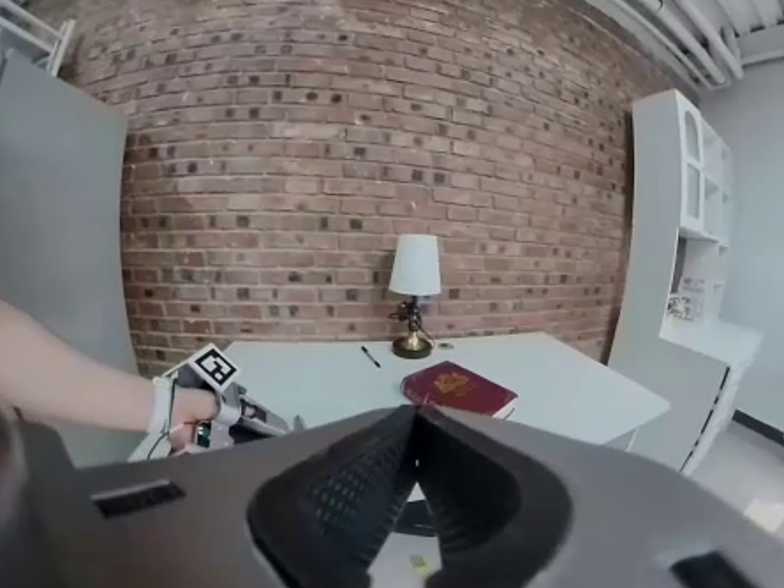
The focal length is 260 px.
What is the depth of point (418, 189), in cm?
87.2
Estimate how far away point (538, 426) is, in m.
0.486
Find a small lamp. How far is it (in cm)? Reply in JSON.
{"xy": [414, 279], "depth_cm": 74.4}
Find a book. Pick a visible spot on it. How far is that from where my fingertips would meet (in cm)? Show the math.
Where the fingertips would meet: at (398, 399), depth ≈ 10.7 cm
Book: at (444, 384), depth ≈ 57.5 cm
Forward = object depth − fingertip depth = 57.5 − 10.7 = 46.8 cm
Right of the fingertips ≈ 7.4 cm
Down from the fingertips ≈ 19.7 cm
Total distance = √(forward² + right² + down²) = √(46.8² + 7.4² + 19.7²) = 51.3 cm
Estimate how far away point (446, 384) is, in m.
0.576
